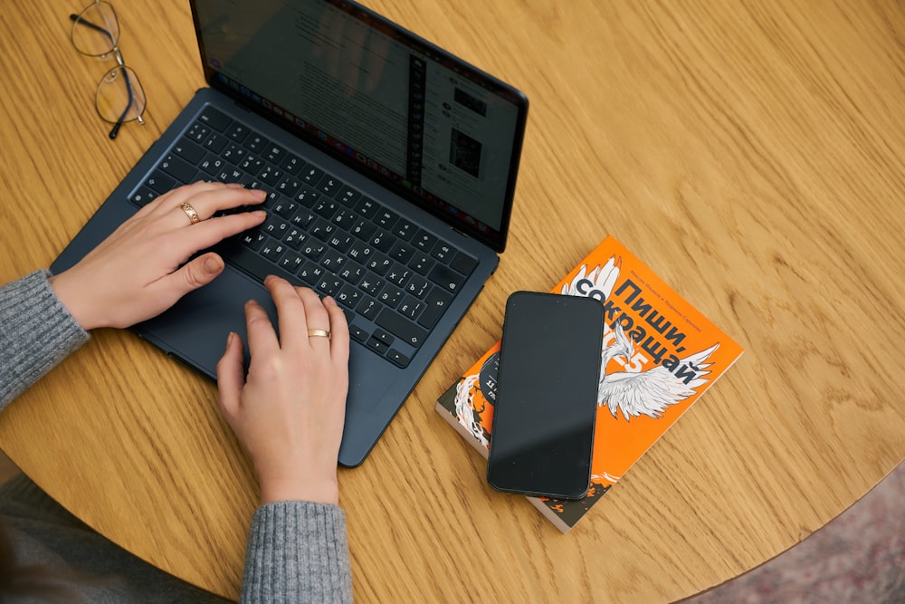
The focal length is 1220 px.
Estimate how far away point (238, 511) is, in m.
0.893
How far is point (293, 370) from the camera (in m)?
0.891
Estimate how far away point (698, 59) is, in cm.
101.9
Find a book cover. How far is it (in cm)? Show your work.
Pixel: (631, 369)
Edge pixels: (484, 456), (693, 307)
Size in the image = √((693 − 484)² + (456 − 307)²) = 257 px
Real size ≈ 19.2 cm
Distance = focal length × real size / size in the image = 1220 × 19.2 / 257 = 91.1 cm
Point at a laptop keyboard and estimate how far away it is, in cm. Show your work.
Pixel: (321, 234)
Edge pixels: (177, 142), (441, 313)
Size in the image = √((441 − 177)² + (313 − 142)²) = 315 px
Real size ≈ 24.1 cm
Distance = focal length × real size / size in the image = 1220 × 24.1 / 315 = 93.3 cm
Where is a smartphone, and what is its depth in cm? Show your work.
Pixel: (547, 395)
Edge pixels: (538, 494), (556, 295)
Size in the image = √((556 − 538)² + (494 − 295)²) = 200 px
Real size ≈ 14.5 cm
Distance = focal length × real size / size in the image = 1220 × 14.5 / 200 = 88.5 cm
